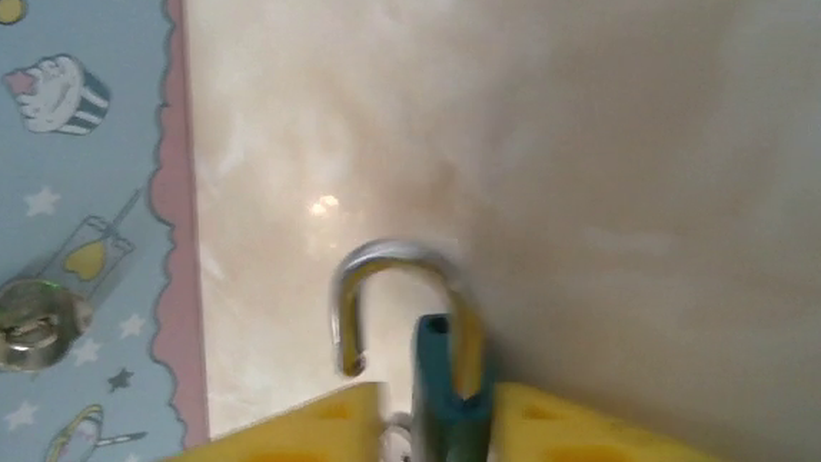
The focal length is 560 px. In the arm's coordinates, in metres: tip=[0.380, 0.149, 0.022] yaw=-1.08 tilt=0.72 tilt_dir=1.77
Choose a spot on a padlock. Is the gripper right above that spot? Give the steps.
Padlock: at (446, 422)
Spot straight below the gripper: (438, 411)
Error right in the picture ≈ 0.007 m
Error up in the picture ≈ 0.004 m
Picture right, in the arm's axes = (cos(yaw), sin(yaw)) = (cos(-1.08), sin(-1.08)) = (0.471, -0.882)
Picture up, in the arm's axes = (-sin(yaw), cos(yaw)) = (0.882, 0.471)
Move = error right * picture right + error up * picture up = 0.007 * (0.471, -0.882) + 0.004 * (0.882, 0.471) = (0.007, -0.004) m
New position = tip + move = (0.380, 0.149) + (0.007, -0.004) = (0.387, 0.145) m
Length of the move = sqrt(0.007^2 + (-0.004)^2) = 0.008 m
Lined up (within 0.02 m)? 0.008 < 0.02, so yes
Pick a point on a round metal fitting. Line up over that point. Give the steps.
Round metal fitting: at (32, 323)
Spot straight below the gripper: (438, 411)
Error right in the picture ≈ -0.085 m
Error up in the picture ≈ 0.001 m
Picture right, in the arm's axes = (cos(yaw), sin(yaw)) = (cos(-1.08), sin(-1.08)) = (0.471, -0.882)
Picture up, in the arm's axes = (-sin(yaw), cos(yaw)) = (0.882, 0.471)
Move = error right * picture right + error up * picture up = -0.085 * (0.471, -0.882) + 0.001 * (0.882, 0.471) = (-0.039, 0.075) m
New position = tip + move = (0.380, 0.149) + (-0.039, 0.075) = (0.341, 0.224) m
Length of the move = sqrt((-0.039)^2 + 0.075^2) = 0.085 m
Already lined up (within 0.02 m)? 0.085 >= 0.02, so no
